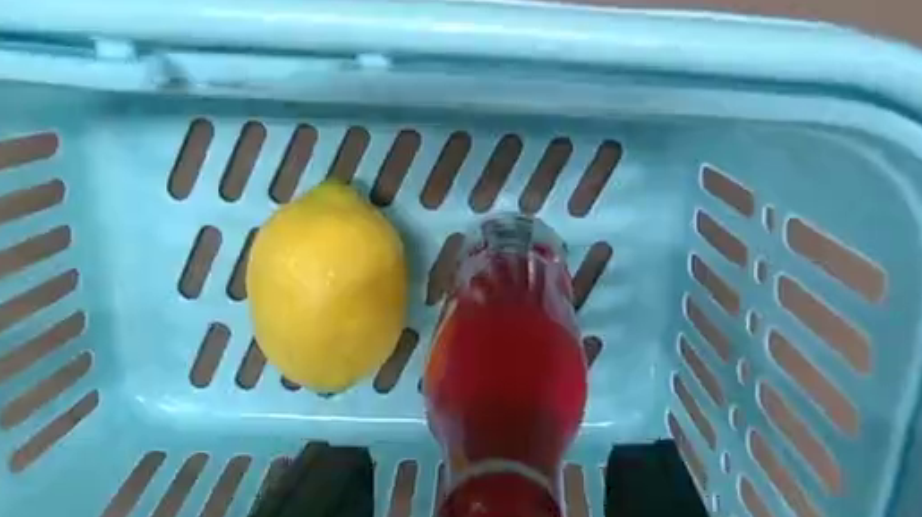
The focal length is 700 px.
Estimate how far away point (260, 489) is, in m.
0.301
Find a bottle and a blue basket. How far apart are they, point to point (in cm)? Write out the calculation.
Bottle: at (505, 372), depth ≈ 19.1 cm
Blue basket: at (811, 226), depth ≈ 20.0 cm
Difference across the image ≈ 9.7 cm
Depth difference = 20.0 − 19.1 = 0.9 cm
Straight-line distance = √(difference across the image² + depth difference²) = √(9.7² + 0.9²) = 9.7 cm
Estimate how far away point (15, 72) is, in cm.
11.7
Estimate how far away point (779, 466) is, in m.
0.223
